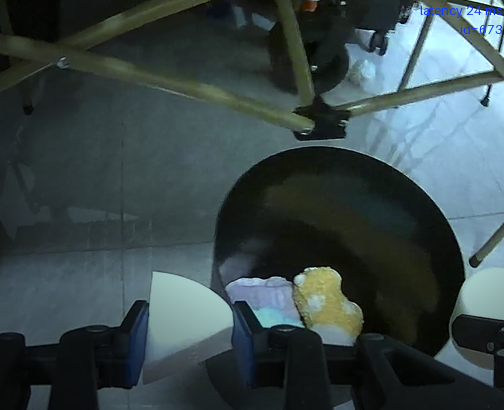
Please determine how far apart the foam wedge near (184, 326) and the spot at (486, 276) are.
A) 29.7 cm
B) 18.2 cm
B) 18.2 cm
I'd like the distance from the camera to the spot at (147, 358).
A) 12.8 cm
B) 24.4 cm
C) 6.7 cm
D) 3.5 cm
A) 12.8 cm
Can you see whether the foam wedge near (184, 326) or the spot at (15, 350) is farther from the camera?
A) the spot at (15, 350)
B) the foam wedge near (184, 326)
B) the foam wedge near (184, 326)
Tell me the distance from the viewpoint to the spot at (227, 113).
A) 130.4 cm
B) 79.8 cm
B) 79.8 cm
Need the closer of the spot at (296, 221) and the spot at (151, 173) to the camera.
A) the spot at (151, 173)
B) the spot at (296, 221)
B) the spot at (296, 221)
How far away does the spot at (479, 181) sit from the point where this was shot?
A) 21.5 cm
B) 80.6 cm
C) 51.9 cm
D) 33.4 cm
B) 80.6 cm
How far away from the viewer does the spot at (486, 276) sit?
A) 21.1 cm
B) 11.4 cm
A) 21.1 cm
